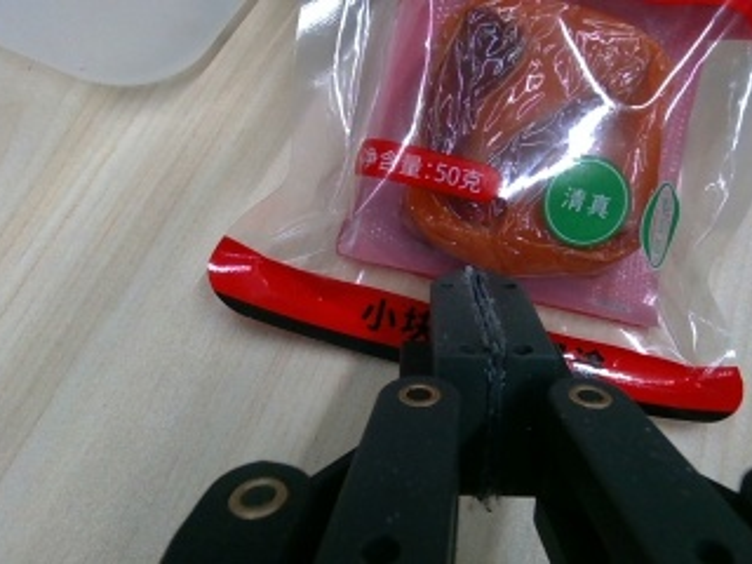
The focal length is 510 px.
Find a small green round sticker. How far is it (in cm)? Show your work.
Position in the image: (588, 193)
Edge pixels: (565, 173), (611, 235)
Span in the image = sqrt((611 - 565)^2 + (235 - 173)^2) = 77 px
Actual span: about 1.7 cm
Distance from the camera = focal length * actual span / span in the image = 510 * 1.7 / 77 = 11.3 cm
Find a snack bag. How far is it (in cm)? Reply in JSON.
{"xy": [536, 135], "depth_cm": 9.8}
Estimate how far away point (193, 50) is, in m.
0.13
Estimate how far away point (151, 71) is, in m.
0.13
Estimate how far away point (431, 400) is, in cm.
6.6
